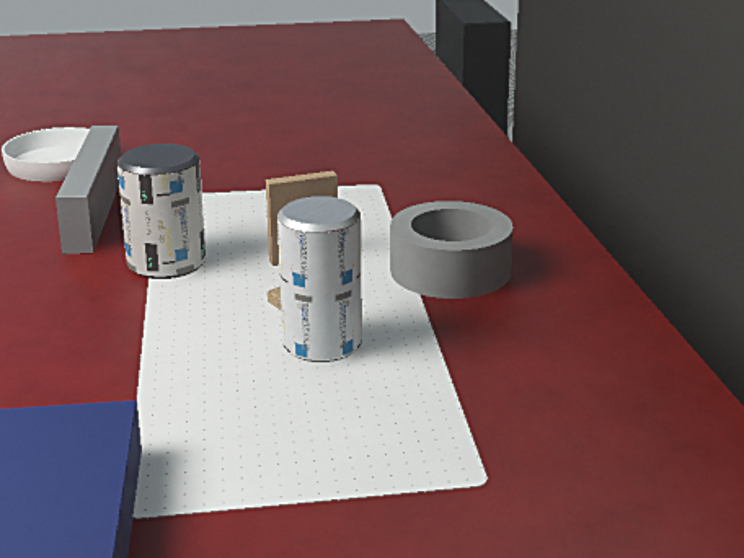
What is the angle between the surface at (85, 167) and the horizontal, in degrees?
approximately 0°
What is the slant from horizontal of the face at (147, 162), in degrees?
approximately 2°
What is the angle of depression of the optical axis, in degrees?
approximately 26°
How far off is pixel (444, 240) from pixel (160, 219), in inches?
approximately 10.7 inches
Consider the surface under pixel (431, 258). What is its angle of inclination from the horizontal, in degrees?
approximately 90°
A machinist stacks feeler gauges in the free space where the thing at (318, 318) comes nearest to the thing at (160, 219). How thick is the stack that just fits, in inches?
approximately 6.0 inches
